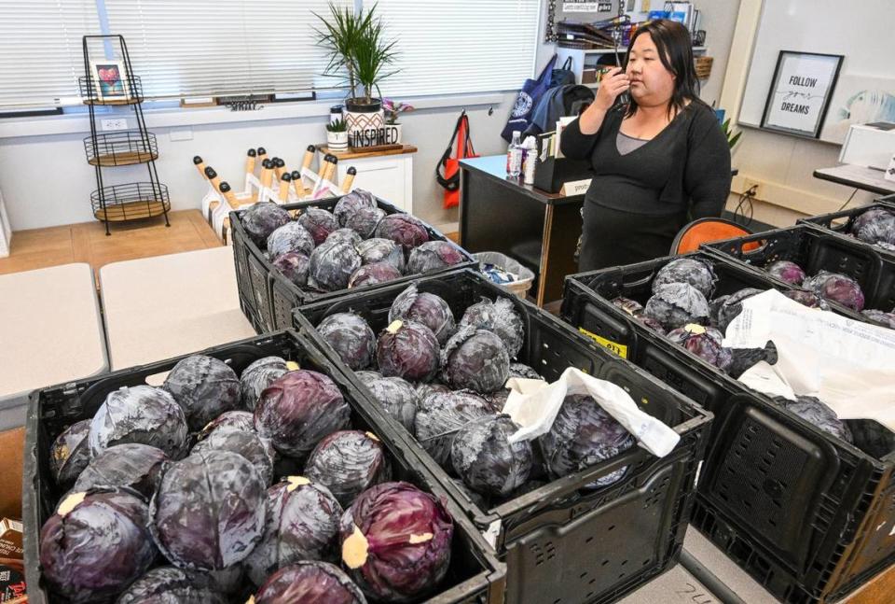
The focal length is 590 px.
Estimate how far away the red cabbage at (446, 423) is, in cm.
92.3
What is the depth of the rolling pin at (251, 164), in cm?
331.4
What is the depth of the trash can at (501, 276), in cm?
288.9
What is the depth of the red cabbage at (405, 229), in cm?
159.7
